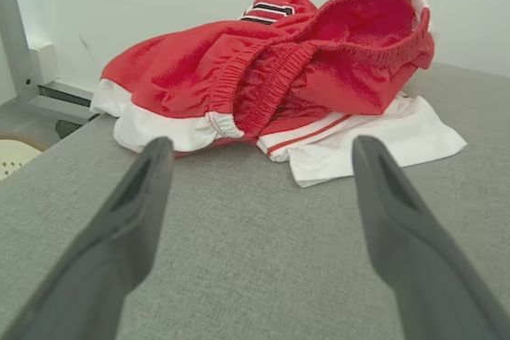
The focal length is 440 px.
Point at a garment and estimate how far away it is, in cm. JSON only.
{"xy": [282, 76], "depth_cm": 30.9}
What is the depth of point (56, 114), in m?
0.96
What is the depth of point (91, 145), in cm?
36.1
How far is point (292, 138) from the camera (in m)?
0.32
